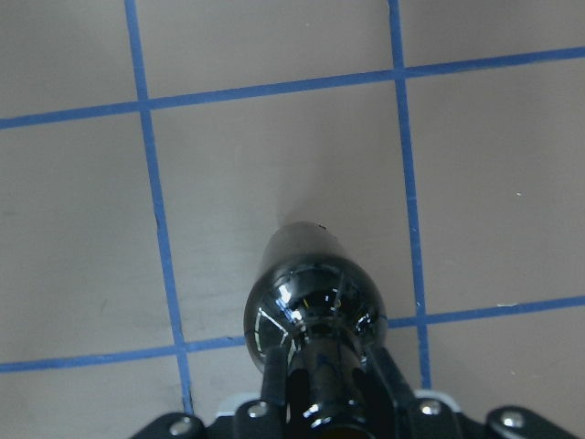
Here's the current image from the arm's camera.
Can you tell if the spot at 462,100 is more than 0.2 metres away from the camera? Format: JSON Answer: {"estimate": true}
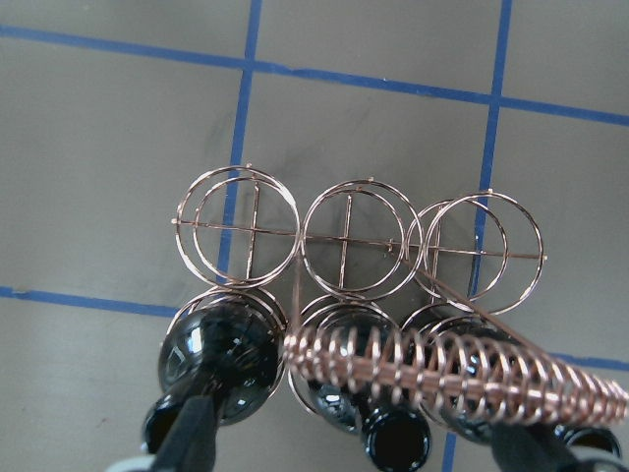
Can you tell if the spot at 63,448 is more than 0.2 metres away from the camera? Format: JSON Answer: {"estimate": true}
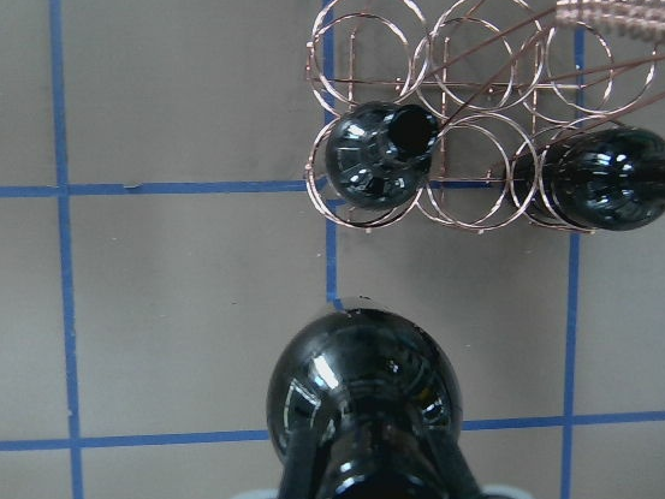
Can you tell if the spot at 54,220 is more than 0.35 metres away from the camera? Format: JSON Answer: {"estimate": true}
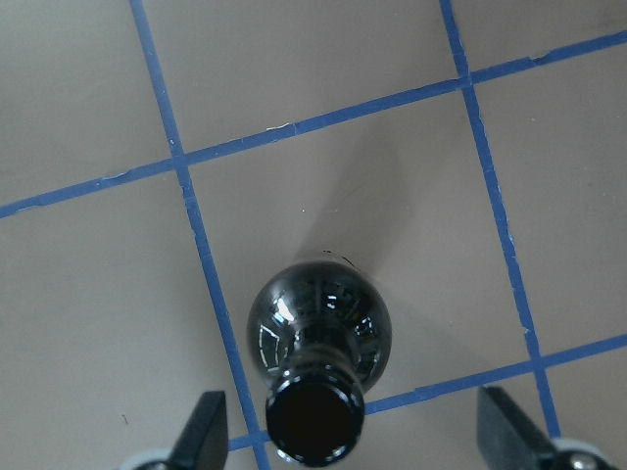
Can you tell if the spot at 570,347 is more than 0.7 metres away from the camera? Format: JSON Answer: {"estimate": false}
